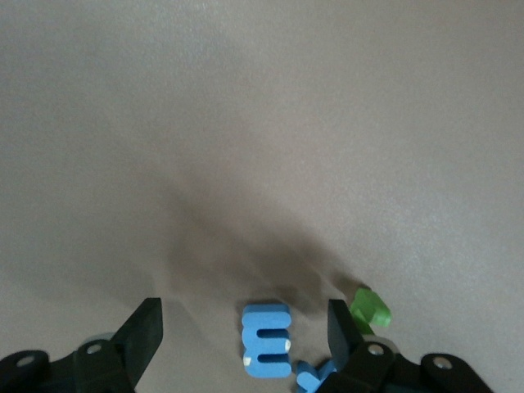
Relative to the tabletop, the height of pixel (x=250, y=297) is 0 millimetres.
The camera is 148 millimetres above the tabletop.
